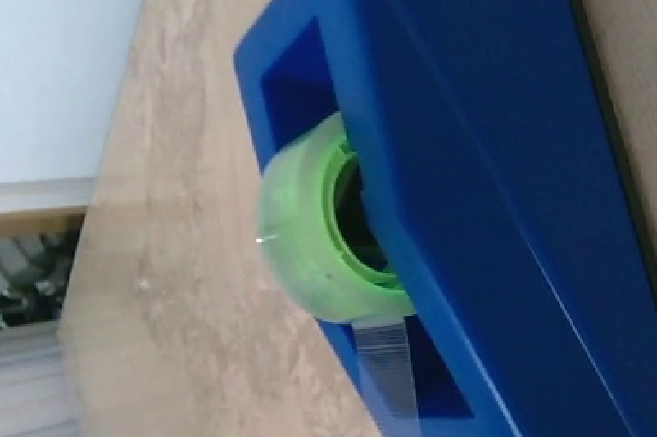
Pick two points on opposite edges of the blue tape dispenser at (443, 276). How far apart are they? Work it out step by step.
Physical size ~ 7.7 cm
Opposite edges: (312, 316), (640, 216)
Size in pixels = sqrt((640 - 312)**2 + (316 - 216)**2) = 343 px
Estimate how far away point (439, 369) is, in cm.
14.5
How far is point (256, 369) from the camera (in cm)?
35.2
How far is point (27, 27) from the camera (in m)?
0.50
